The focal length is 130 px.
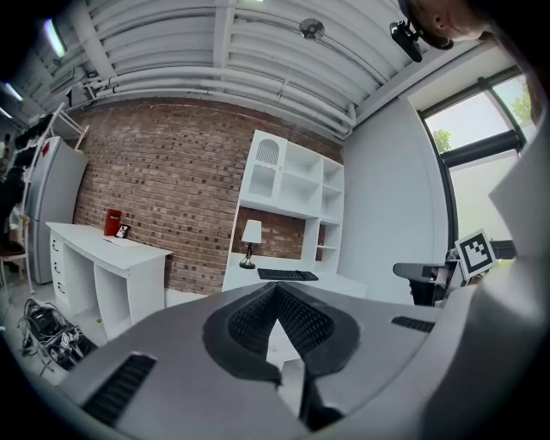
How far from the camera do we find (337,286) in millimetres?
803

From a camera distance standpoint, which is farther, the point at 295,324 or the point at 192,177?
the point at 192,177

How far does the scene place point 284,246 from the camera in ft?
4.409

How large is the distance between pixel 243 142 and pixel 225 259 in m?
1.244

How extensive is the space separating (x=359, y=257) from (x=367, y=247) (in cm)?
14.6

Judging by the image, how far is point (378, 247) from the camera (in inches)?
43.69

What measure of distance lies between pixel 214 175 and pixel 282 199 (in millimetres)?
718

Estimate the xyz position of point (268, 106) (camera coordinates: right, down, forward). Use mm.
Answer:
(-82, -1364, 1261)

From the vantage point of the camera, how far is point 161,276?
0.823 meters

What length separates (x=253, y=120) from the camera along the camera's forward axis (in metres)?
1.347

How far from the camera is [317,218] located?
115.4 cm

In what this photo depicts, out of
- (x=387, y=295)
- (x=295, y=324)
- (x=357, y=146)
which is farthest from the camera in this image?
(x=357, y=146)

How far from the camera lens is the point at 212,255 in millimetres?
1118

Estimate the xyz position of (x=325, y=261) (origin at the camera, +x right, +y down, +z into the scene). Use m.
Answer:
(0.533, 0.450, 1.303)

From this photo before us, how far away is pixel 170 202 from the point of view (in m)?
1.025

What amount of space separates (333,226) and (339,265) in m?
0.637

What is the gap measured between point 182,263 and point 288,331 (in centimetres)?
131.5

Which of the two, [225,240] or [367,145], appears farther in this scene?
[367,145]

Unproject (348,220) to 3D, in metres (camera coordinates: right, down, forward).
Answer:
(0.939, 0.009, 1.541)

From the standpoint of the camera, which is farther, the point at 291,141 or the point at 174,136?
the point at 291,141

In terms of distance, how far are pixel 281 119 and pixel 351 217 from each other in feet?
5.140

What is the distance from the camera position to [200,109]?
3.769 ft

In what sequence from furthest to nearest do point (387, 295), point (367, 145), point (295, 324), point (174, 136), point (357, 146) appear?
point (357, 146), point (367, 145), point (174, 136), point (387, 295), point (295, 324)
